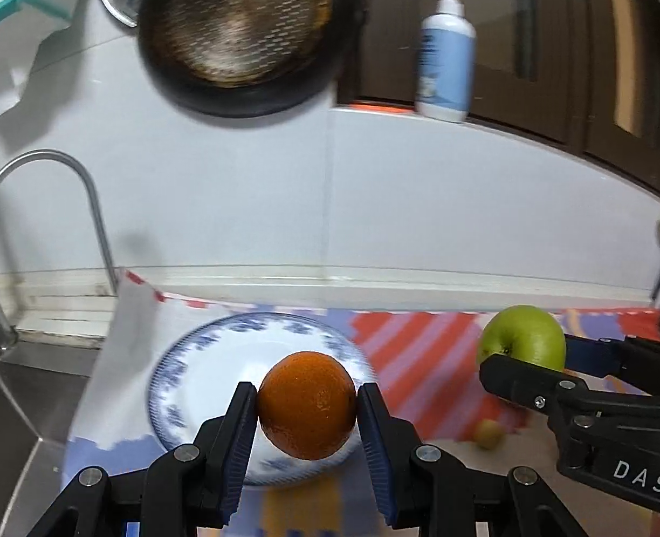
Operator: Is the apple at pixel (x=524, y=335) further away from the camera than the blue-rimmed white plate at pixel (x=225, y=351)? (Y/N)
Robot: N
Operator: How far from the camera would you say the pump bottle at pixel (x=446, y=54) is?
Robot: About 0.296 m.
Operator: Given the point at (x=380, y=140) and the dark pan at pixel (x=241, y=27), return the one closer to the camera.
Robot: The dark pan at pixel (x=241, y=27), by the look of it.
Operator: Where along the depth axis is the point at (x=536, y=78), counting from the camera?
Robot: The depth is 0.356 m.
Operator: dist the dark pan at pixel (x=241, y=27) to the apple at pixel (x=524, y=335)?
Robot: Somewhere around 0.312 m.
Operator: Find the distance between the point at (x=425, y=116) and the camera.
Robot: It's roughly 0.336 m from the lens.
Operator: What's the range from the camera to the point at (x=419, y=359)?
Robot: 0.350 m or so.
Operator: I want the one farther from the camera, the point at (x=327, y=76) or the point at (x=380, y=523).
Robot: The point at (x=327, y=76) is more distant.
